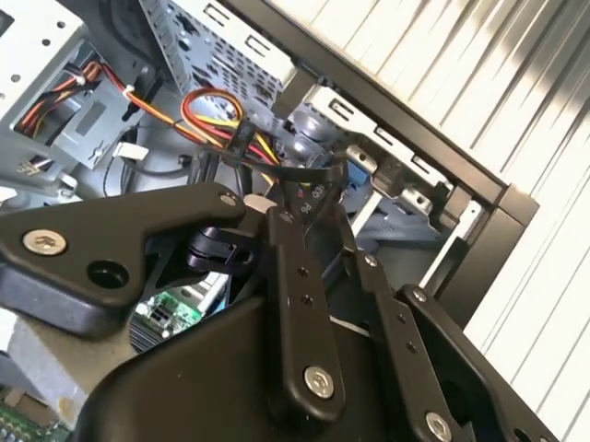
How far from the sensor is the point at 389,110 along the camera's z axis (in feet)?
0.549

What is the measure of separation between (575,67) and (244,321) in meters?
0.467

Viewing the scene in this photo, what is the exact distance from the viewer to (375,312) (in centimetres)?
9.6

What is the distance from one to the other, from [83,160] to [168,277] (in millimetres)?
200

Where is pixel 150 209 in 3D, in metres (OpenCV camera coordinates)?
(-0.035, -0.003, 0.089)

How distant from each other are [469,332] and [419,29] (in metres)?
0.304

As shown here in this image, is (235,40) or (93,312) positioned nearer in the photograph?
(93,312)

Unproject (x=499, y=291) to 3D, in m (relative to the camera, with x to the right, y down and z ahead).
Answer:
(0.204, 0.071, 0.360)

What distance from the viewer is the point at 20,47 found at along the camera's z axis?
157mm

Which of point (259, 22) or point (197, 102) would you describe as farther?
point (197, 102)

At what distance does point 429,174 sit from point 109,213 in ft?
0.461

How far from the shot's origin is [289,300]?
0.261 ft

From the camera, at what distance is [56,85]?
0.921 ft

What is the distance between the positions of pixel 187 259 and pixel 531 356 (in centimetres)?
39.2

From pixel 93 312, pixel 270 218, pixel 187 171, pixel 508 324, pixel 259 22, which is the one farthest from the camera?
pixel 508 324

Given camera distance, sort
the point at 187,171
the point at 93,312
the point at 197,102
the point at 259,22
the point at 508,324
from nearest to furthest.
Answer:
the point at 93,312, the point at 259,22, the point at 187,171, the point at 197,102, the point at 508,324

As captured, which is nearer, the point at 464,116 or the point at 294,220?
the point at 294,220

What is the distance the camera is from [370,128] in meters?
0.169

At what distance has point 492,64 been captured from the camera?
1.204 feet

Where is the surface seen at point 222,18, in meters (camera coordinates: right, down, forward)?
(-0.032, -0.090, 0.162)

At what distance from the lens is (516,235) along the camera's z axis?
17.0cm

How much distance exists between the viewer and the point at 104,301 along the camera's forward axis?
0.203ft

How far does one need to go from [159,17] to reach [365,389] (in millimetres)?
222
